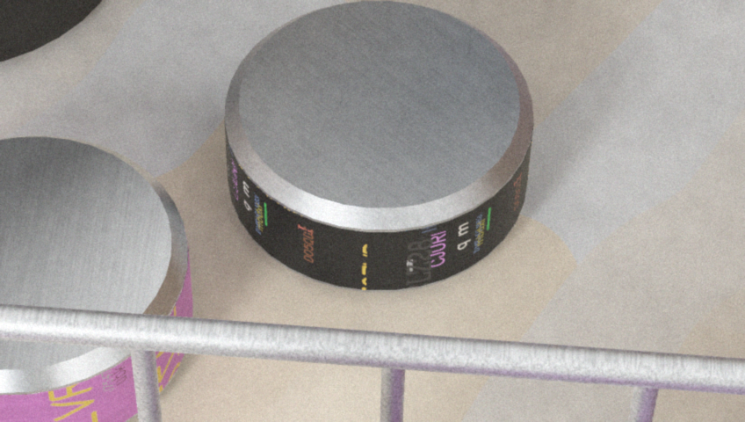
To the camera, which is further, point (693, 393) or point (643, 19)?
point (643, 19)

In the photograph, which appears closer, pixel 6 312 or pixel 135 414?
pixel 6 312

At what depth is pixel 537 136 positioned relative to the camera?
63.9 cm

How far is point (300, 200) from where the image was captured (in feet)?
1.90

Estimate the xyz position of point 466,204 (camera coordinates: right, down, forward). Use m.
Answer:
(0.025, -0.002, 0.580)

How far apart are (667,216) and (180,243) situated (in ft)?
0.47

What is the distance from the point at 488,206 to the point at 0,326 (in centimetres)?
21.4

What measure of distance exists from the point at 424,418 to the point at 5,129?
0.513 ft

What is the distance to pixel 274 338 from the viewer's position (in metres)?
0.40

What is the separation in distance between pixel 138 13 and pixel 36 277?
0.14 m

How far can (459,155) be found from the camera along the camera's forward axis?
0.59 metres

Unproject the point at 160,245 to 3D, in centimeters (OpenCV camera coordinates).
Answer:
(-5.5, 0.9, 56.6)

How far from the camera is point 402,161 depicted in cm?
58.6

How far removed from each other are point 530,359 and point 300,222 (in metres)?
0.20

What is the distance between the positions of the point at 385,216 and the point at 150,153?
0.296ft

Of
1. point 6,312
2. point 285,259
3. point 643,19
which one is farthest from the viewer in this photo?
point 643,19

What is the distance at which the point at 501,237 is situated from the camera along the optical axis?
0.60m

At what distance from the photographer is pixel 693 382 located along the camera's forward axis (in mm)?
393

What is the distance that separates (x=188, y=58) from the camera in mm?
657

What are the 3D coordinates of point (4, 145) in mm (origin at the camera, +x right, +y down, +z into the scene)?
(-98, -18, 587)

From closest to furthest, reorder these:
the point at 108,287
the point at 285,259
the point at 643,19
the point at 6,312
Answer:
the point at 6,312 → the point at 108,287 → the point at 285,259 → the point at 643,19

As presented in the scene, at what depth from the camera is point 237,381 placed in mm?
582
